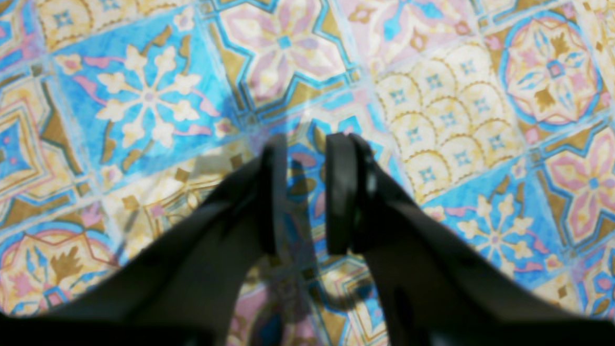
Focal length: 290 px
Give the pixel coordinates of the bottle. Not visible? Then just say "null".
null
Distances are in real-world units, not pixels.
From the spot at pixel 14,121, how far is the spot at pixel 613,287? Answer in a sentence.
The distance is about 16.6 in.
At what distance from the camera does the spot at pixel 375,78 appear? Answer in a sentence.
That's 7.5 in.
